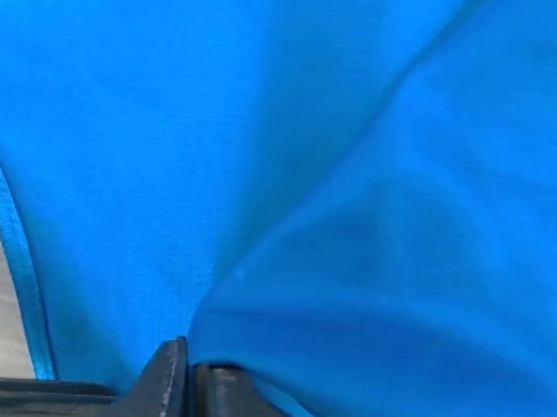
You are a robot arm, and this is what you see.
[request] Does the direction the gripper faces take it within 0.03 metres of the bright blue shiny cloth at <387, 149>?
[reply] Nope
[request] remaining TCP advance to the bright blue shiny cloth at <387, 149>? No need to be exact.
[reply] About 0.03 metres, forward only.
